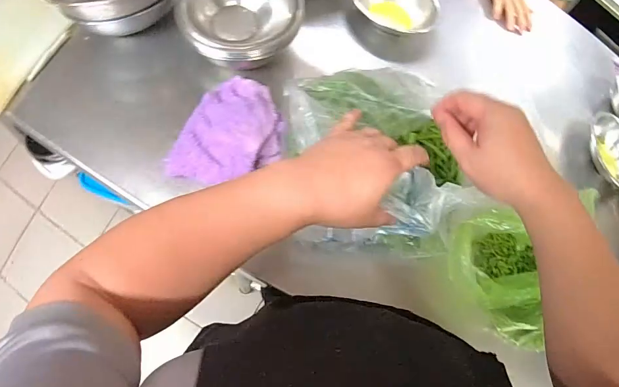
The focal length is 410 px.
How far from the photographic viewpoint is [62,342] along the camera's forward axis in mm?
192

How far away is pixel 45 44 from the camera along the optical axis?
0.535m

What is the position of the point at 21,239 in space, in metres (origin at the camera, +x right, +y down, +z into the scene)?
(-1.054, 0.155, 1.203)

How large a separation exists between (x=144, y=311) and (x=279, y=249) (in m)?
0.312

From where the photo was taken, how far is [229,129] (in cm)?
51.2

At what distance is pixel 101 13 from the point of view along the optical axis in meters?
0.483

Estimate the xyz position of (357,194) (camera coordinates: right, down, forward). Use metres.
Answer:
(0.042, 0.001, 0.356)

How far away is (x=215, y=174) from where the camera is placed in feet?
1.670

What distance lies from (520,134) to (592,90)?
625 mm

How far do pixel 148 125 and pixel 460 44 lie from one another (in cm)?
58.2

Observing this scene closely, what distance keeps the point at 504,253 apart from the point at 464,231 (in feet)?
0.242

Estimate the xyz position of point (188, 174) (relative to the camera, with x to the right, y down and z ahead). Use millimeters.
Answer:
(-154, -26, 503)

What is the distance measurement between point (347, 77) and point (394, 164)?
0.610 feet

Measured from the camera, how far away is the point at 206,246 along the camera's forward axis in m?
0.290

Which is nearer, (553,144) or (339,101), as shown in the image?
(339,101)

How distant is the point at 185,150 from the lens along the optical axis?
513 millimetres

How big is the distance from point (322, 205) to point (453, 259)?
25.8 centimetres

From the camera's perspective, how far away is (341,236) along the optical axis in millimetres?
430

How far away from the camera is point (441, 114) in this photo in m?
0.376
